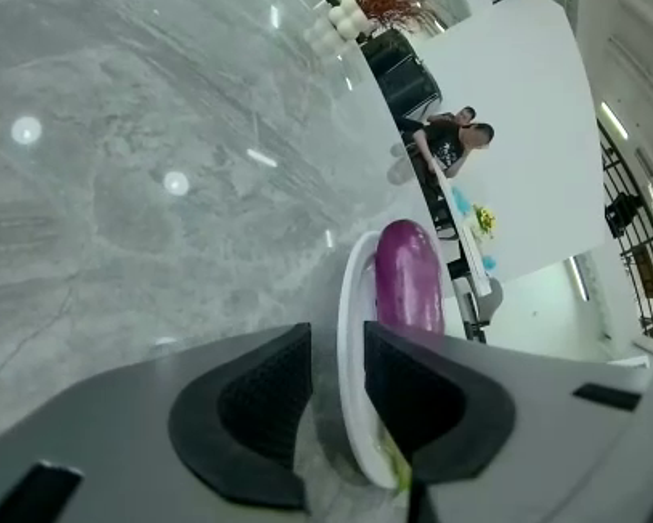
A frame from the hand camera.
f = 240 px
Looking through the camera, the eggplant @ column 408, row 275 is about 161 millimeters away.
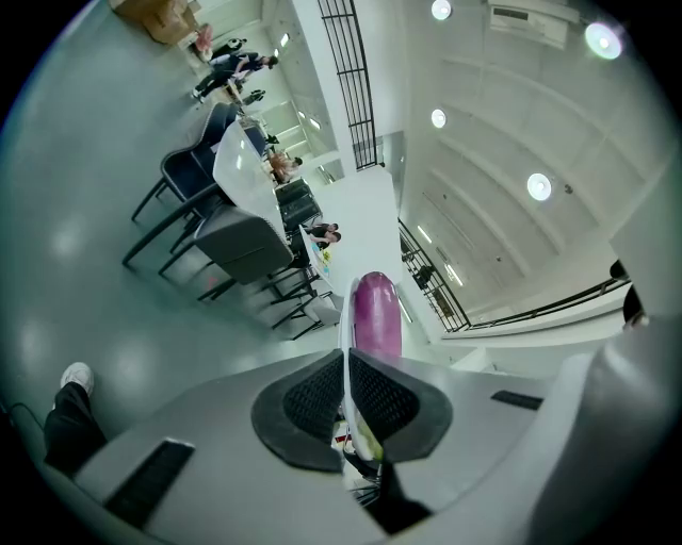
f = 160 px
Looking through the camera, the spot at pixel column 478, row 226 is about 4817 millimeters away.
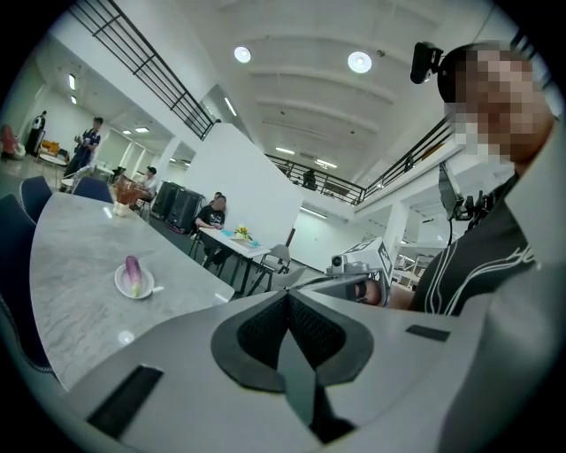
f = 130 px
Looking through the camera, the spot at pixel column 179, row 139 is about 3100 millimeters away.
